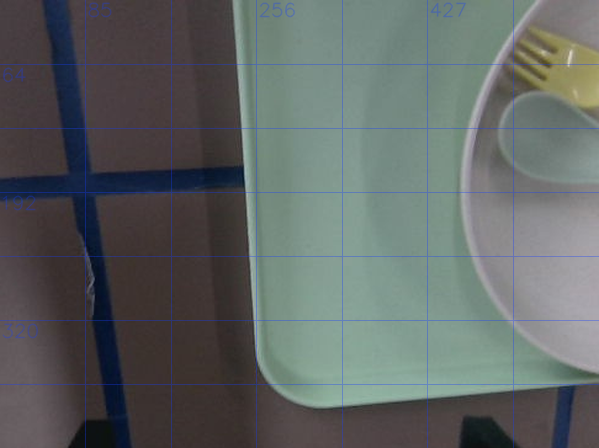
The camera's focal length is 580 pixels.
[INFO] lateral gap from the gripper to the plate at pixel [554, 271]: 14.0 cm to the right.
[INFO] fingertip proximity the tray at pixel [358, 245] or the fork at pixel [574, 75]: The tray.
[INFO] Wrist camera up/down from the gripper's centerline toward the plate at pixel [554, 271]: Up.
